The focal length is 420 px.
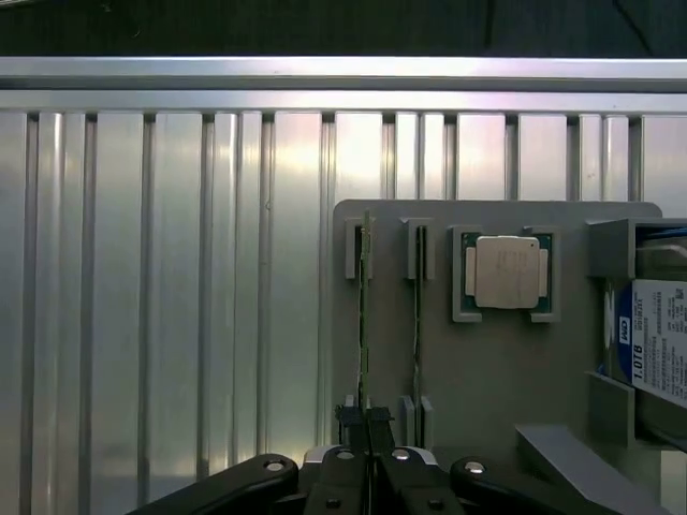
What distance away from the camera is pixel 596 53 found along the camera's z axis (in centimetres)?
112.7

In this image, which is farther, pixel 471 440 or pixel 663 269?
pixel 471 440

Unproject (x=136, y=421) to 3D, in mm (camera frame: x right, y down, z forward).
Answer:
(-136, 105, 276)

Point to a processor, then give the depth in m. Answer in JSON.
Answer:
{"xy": [505, 271], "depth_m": 0.251}

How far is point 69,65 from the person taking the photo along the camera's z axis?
10.96 inches

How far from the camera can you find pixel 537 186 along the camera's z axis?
272 millimetres

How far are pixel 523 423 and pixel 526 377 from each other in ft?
0.095

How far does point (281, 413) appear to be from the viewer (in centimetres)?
27.4

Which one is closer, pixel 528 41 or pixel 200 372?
pixel 200 372

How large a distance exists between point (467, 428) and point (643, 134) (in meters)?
0.221

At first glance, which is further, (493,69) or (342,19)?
(342,19)

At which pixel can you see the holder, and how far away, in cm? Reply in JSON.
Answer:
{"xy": [494, 376], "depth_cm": 26.3}

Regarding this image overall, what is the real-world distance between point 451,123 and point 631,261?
0.134m

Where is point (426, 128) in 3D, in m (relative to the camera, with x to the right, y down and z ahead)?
(0.055, -0.088, 0.275)

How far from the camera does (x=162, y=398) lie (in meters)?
0.276

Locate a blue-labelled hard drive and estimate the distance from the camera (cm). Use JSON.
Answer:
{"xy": [657, 343], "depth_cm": 21.1}

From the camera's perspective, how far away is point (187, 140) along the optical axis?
27.8 cm

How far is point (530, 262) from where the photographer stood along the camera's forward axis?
25.1 centimetres

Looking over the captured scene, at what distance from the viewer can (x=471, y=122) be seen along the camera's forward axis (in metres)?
0.274

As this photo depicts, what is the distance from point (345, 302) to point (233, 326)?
7.5cm
